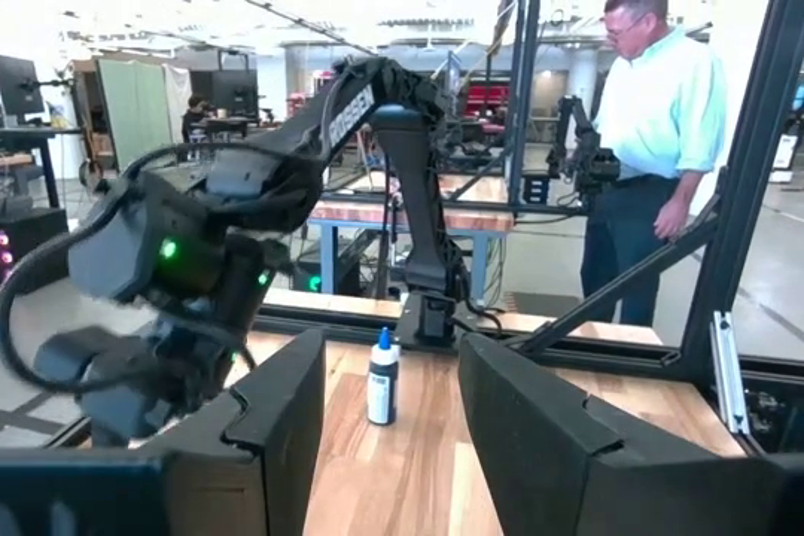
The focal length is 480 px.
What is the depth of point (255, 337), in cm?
81.3
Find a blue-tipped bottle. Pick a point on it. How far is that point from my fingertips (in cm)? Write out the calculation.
Where the fingertips would meet: pixel (402, 357), depth ≈ 11.0 cm
Blue-tipped bottle: pixel (386, 352), depth ≈ 56.6 cm
Forward = object depth − fingertip depth = 56.6 − 11.0 = 45.6 cm
Right of the fingertips ≈ 2.3 cm
Down from the fingertips ≈ 7.4 cm
Straight-line distance = √(forward² + right² + down²) = √(45.6² + 2.3² + 7.4²) = 46.3 cm
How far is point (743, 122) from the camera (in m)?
0.57
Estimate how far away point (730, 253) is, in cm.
62.6
